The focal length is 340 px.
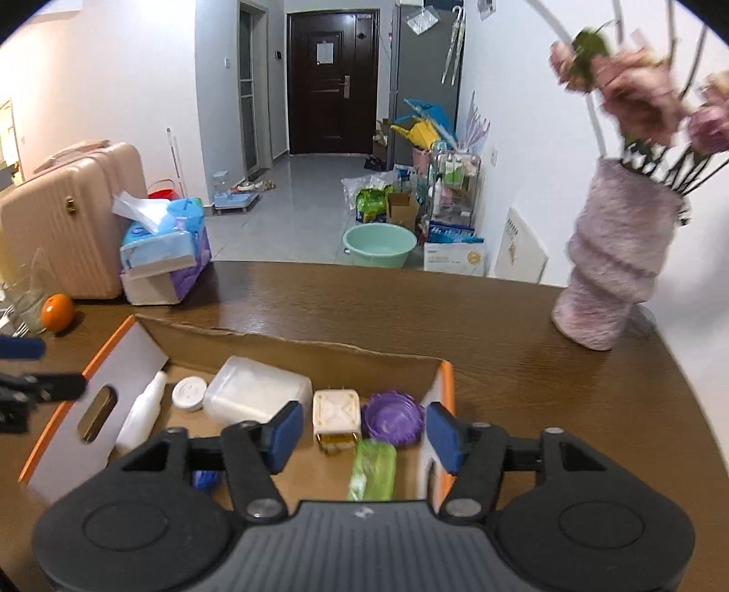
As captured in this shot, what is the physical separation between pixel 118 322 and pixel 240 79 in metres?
3.314

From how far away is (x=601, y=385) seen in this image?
334 millimetres

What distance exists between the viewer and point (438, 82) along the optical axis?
2078 mm

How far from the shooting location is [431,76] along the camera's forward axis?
6.719ft

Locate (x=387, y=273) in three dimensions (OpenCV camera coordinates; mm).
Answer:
(30, -81, 492)

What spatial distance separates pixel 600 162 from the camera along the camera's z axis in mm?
280

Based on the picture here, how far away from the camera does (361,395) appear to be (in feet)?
1.012

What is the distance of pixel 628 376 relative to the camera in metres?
0.342

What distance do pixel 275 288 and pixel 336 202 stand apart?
2.503 metres

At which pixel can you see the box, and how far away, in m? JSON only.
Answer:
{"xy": [136, 345], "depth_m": 0.296}

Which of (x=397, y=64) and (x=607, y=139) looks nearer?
(x=607, y=139)

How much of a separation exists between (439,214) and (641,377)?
162.2 centimetres

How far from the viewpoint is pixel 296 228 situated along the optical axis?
2361 mm

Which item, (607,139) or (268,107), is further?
(268,107)

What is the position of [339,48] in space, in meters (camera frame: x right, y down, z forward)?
(-0.338, -3.438, 3.106)

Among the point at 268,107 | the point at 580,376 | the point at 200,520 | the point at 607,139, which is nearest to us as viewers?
the point at 200,520

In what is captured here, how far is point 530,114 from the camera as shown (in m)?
0.977

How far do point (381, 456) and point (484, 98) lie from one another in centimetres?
197.5
